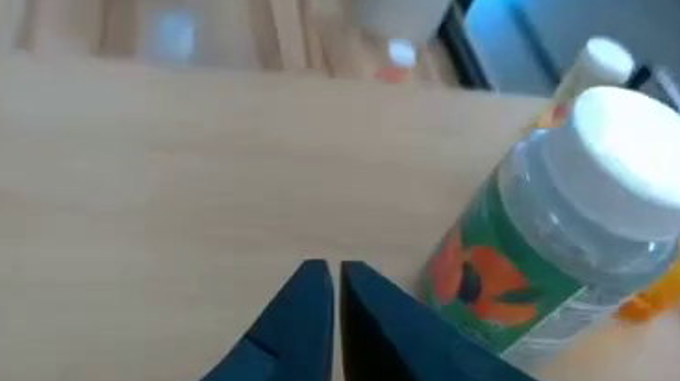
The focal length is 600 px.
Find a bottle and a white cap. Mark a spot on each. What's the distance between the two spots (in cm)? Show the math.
Bottle: pixel (558, 243), depth ≈ 18.6 cm
White cap: pixel (632, 163), depth ≈ 17.0 cm
Offset in the image plane ≈ 2.8 cm
Depth offset = 18.6 − 17.0 = 1.6 cm
Distance = √(offset in the image plane² + depth offset²) = √(2.8² + 1.6²) = 3.2 cm
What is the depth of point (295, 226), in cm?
27.8
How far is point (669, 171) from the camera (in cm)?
17.3
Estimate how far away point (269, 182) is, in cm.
29.1
